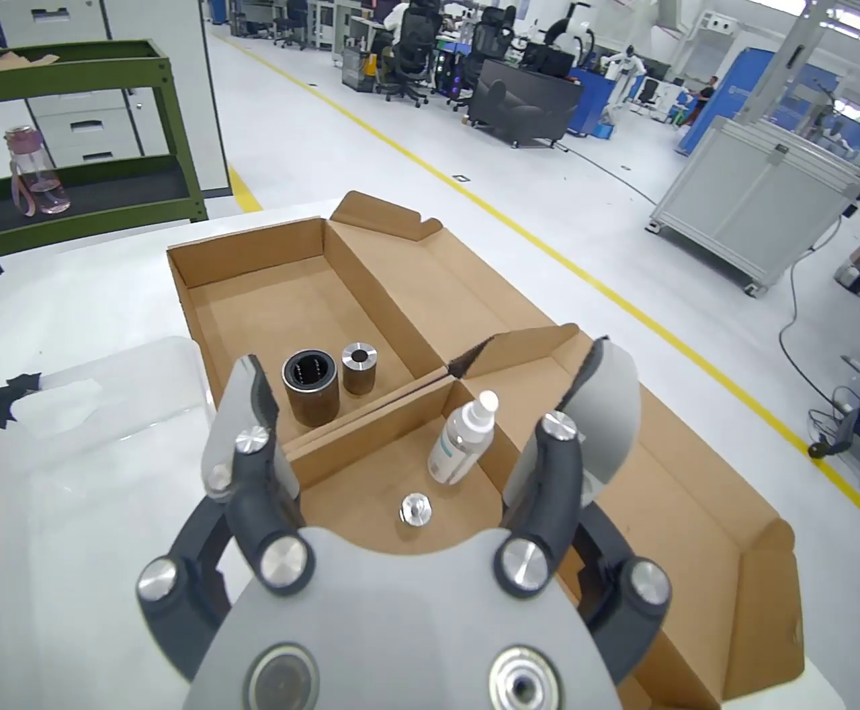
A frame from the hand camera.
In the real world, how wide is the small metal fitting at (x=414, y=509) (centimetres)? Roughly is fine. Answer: 3 cm
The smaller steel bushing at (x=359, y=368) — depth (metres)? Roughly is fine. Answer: 0.35 m
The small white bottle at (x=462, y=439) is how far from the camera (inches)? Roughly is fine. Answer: 10 in
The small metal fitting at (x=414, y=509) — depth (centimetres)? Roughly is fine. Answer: 29 cm
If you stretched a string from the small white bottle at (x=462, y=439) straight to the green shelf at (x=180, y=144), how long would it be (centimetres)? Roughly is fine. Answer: 101 cm
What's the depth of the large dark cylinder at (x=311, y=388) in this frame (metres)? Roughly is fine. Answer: 0.30 m
